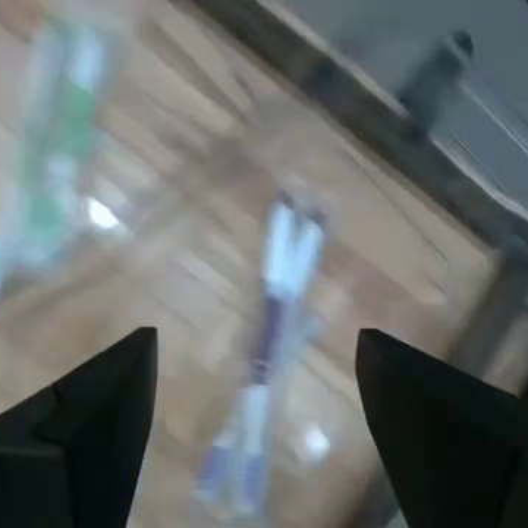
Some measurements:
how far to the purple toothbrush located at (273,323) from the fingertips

The gap is 19.1 centimeters.

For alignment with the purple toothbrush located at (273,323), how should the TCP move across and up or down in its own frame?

Move the gripper 2.7 centimeters right and 8.2 centimeters down.

